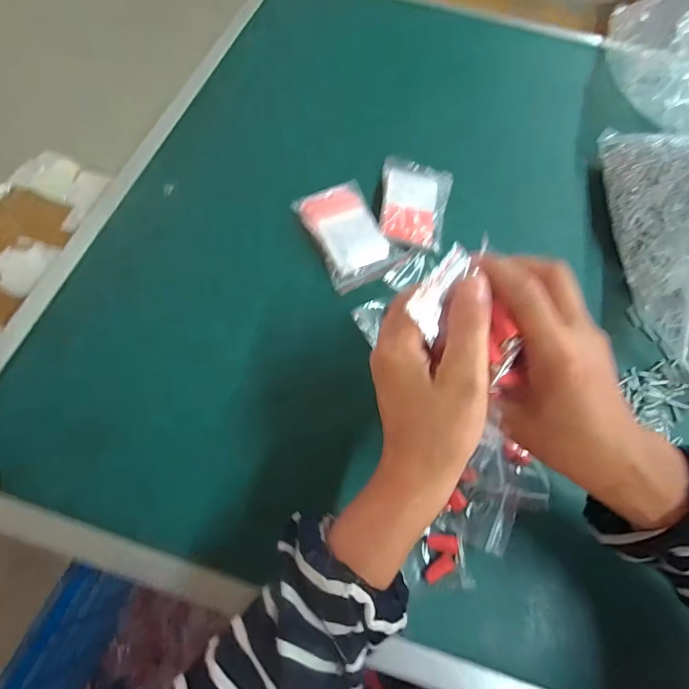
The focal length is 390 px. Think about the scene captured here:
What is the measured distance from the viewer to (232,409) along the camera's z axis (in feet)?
1.123

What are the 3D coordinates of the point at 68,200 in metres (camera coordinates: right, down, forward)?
(-0.472, -0.247, 0.659)

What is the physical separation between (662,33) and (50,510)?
78.6 centimetres

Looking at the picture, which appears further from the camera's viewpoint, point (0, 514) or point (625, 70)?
point (625, 70)

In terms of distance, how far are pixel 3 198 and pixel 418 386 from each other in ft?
2.684

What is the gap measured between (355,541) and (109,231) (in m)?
0.382

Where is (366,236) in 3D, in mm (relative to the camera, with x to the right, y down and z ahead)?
(22, -108, 384)

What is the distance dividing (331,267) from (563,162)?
322 millimetres

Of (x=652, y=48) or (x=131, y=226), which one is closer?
(x=131, y=226)

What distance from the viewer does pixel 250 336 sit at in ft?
1.177

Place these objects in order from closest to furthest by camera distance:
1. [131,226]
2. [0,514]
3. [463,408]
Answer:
1. [463,408]
2. [0,514]
3. [131,226]

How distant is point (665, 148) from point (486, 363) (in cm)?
37.9

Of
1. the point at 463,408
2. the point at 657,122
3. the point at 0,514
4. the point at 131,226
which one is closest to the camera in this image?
the point at 463,408

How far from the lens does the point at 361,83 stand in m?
0.496

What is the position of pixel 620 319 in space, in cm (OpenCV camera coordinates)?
(27.2, -2.5, 37.9)

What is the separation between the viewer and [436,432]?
0.639ft

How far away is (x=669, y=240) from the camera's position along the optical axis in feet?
1.253

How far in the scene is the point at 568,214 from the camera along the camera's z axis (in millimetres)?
433

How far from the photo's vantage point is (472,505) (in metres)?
0.296

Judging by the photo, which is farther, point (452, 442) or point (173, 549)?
point (173, 549)

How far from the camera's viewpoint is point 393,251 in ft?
1.244

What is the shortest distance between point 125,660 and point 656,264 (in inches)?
46.95

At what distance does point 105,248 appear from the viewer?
0.385 metres
